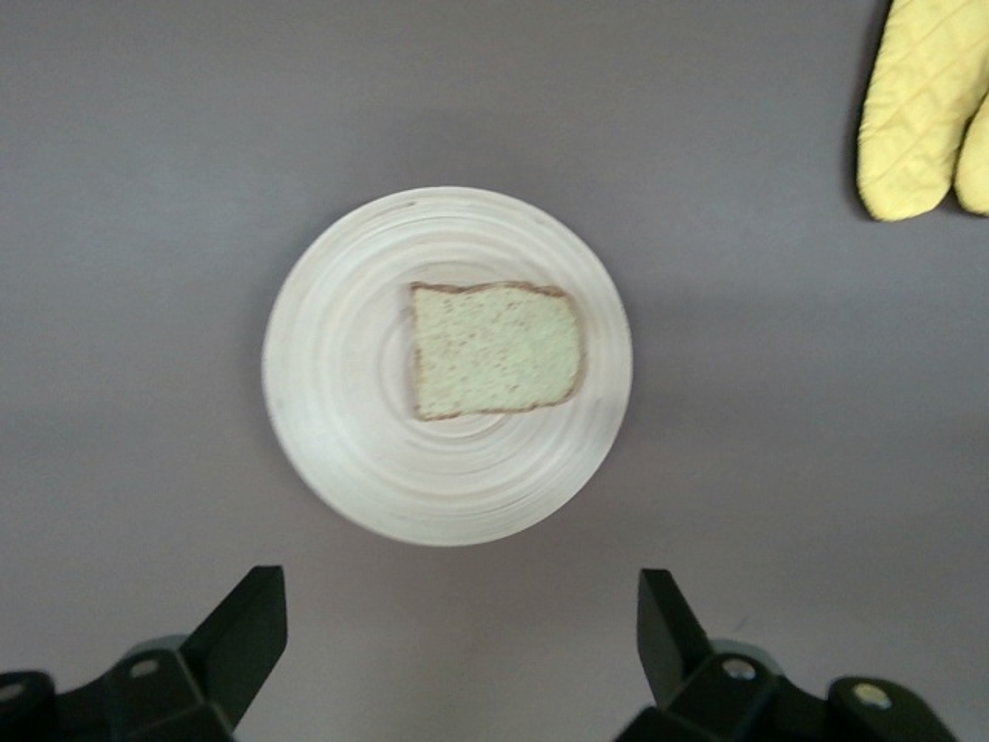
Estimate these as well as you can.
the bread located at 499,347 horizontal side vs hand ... right
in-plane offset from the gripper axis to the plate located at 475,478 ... 1.2 cm left and 6.1 cm down
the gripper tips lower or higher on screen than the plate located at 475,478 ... lower
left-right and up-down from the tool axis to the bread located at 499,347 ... 1.0 cm right and 5.8 cm up
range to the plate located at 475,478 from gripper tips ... 37.4 cm
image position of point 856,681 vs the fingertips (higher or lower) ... lower
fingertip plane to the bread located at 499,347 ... 34.7 cm
